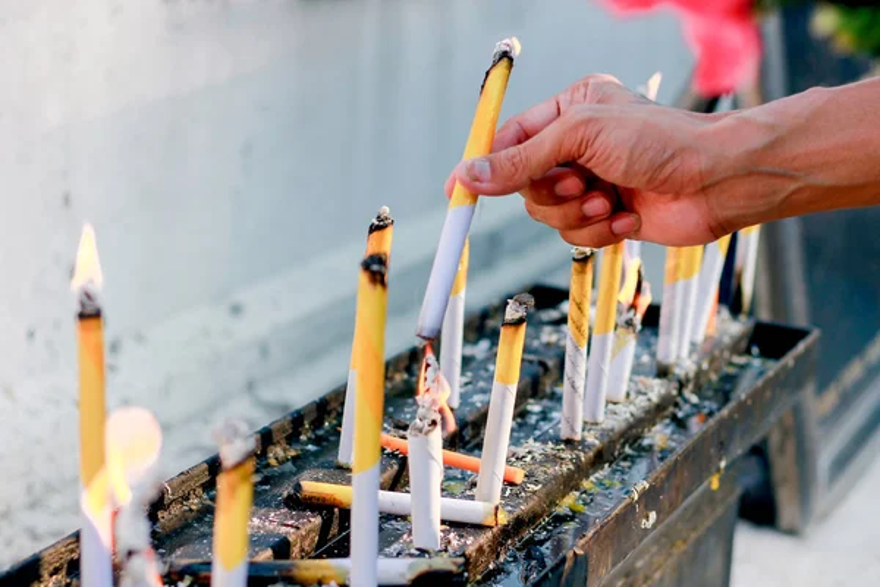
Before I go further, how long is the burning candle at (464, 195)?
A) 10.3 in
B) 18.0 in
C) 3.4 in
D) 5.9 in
D) 5.9 in
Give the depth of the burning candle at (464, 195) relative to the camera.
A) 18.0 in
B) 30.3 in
B) 30.3 in
